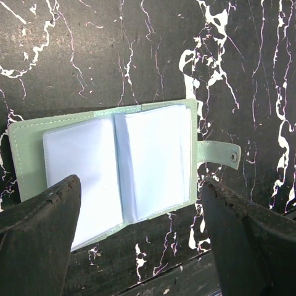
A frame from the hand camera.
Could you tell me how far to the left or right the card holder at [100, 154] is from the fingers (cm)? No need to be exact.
3 to the left
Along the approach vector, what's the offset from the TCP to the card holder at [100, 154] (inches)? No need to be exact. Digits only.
2
